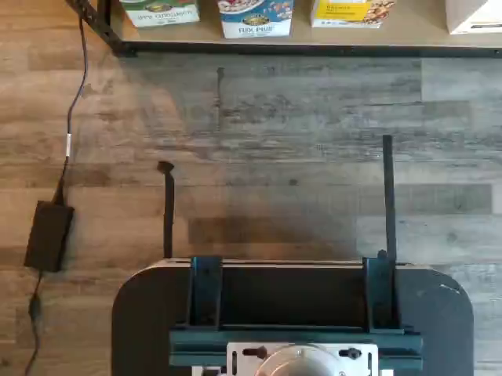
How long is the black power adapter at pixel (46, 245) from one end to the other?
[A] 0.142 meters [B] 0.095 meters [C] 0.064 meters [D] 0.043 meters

[A]

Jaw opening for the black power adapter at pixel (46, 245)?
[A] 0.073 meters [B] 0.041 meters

[A]

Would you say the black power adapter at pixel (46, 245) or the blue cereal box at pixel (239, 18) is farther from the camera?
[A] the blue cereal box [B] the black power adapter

[B]

